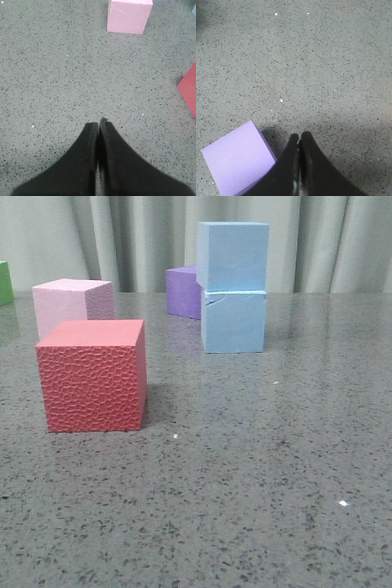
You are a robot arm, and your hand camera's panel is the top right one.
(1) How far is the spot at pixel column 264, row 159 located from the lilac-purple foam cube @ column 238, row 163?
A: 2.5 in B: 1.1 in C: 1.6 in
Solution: B: 1.1 in
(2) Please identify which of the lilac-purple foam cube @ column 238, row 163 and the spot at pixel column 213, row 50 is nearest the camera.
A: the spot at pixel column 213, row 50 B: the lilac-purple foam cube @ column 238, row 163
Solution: B: the lilac-purple foam cube @ column 238, row 163
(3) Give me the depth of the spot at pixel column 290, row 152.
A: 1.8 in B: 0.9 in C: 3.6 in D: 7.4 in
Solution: C: 3.6 in
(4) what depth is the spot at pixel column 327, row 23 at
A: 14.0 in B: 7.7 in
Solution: A: 14.0 in
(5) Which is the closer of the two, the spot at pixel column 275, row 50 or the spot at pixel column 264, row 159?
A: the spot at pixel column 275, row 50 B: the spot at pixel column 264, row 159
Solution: B: the spot at pixel column 264, row 159
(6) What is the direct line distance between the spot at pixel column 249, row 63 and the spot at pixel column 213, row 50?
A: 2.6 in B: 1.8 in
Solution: A: 2.6 in
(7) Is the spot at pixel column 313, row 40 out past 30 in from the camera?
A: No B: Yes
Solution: A: No
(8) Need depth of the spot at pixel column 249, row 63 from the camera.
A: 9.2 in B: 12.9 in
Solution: B: 12.9 in
